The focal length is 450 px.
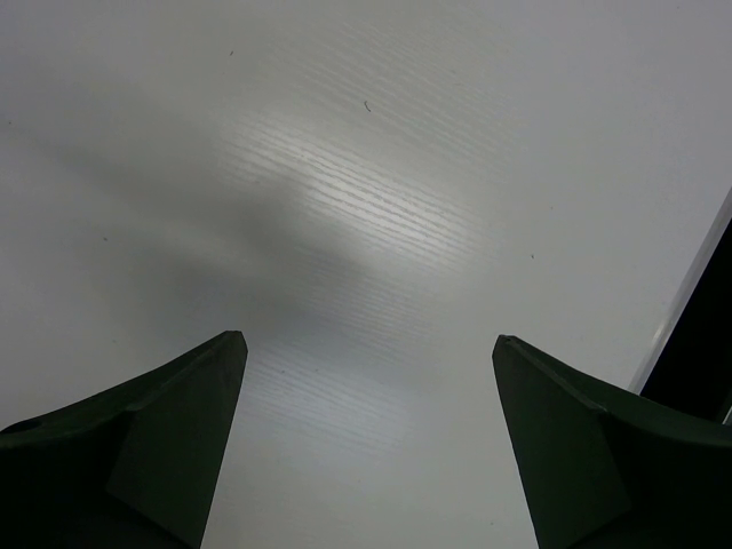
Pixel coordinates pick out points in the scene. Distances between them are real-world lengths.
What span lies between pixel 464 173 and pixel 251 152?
4.79 inches

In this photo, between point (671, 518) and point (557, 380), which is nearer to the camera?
point (671, 518)

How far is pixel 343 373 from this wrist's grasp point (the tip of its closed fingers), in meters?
0.132

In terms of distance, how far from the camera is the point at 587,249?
29.1cm

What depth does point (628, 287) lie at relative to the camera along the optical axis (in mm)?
303

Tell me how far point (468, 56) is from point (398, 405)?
212 mm

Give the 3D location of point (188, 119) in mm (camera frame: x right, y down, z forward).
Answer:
(-96, -83, 230)

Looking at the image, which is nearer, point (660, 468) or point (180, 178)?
point (660, 468)

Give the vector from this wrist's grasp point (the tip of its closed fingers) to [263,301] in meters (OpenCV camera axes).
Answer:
(-0.060, -0.009, 0.108)

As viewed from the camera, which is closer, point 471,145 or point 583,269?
point 471,145

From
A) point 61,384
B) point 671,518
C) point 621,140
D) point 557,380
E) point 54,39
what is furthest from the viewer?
point 621,140

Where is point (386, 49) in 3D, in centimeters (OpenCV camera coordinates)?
(0.6, -12.5, 24.2)

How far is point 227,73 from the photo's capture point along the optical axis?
0.229 m

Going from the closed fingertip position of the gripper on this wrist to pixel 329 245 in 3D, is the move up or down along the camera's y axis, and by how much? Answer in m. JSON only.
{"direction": "up", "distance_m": 0.041}

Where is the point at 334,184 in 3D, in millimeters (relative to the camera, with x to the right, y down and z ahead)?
(-22, -53, 251)

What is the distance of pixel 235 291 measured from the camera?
9.93 inches

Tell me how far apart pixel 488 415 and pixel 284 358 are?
142mm

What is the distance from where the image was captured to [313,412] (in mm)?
276

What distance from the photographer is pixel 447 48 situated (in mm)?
248

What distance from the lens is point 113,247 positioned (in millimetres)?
235

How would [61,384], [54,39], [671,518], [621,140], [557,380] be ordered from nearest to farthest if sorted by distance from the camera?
[671,518]
[557,380]
[54,39]
[61,384]
[621,140]

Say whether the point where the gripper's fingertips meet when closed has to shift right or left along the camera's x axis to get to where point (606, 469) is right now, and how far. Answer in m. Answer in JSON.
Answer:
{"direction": "right", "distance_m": 0.044}

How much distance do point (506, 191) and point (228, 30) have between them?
176 millimetres

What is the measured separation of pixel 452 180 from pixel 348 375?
13.3cm

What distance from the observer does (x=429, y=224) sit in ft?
0.875

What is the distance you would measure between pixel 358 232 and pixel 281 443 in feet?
0.451

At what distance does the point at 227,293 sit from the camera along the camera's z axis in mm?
252
